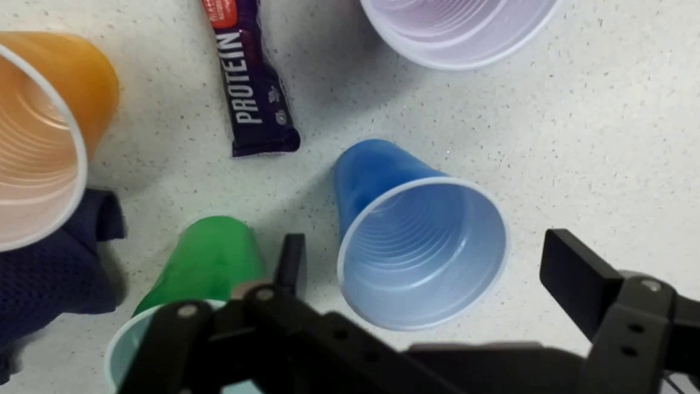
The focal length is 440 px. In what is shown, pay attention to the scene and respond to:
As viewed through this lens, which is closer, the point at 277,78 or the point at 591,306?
the point at 591,306

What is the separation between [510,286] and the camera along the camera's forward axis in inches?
15.92

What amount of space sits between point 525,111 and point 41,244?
342mm

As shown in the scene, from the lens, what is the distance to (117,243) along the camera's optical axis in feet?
1.03

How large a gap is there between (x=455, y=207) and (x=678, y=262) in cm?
30.5

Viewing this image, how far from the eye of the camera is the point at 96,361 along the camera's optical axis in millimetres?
360

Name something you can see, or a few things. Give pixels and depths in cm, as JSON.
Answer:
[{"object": "dark purple protein bar", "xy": [256, 93], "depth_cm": 25.9}]

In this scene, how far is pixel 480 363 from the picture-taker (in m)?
0.09

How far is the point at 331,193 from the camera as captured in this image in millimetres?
330

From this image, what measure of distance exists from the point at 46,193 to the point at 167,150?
10.4 centimetres

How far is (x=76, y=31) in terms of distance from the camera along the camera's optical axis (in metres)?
0.26

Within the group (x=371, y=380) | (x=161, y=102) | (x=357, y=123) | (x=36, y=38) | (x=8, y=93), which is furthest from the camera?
(x=357, y=123)

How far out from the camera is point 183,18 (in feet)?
0.86

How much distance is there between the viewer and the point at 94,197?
283mm

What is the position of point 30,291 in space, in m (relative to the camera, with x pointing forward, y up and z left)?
(0.261, -0.057, 0.192)

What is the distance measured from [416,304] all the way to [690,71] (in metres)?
0.28

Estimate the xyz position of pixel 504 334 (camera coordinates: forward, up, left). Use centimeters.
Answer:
(43.1, -13.4, -15.0)

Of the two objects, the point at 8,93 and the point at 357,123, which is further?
the point at 357,123
